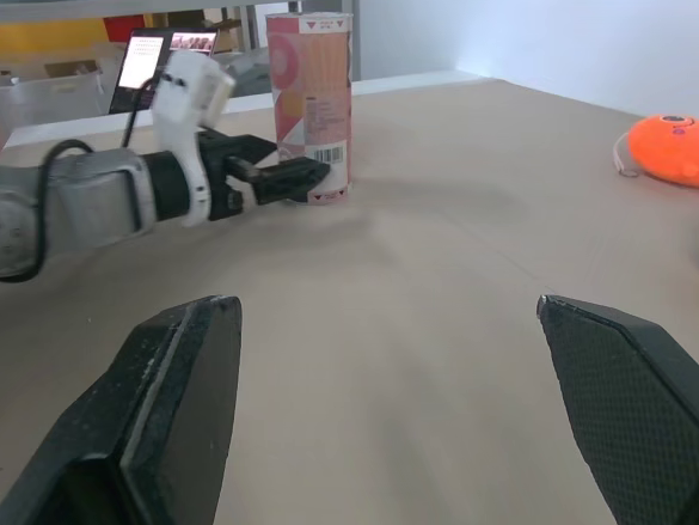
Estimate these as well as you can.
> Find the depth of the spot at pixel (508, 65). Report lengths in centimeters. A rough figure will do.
around 79cm
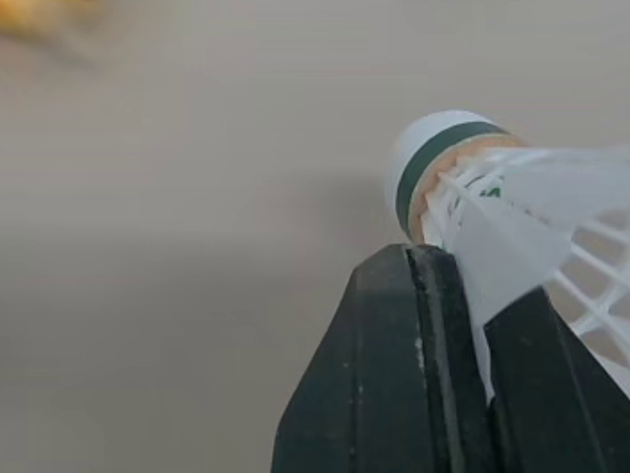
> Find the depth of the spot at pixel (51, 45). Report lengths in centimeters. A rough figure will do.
around 27cm
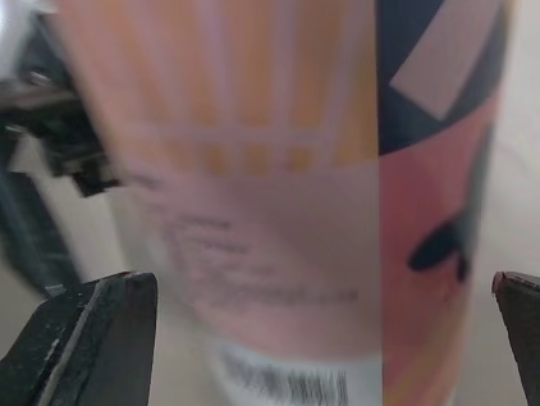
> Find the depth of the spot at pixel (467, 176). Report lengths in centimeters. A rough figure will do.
around 8cm
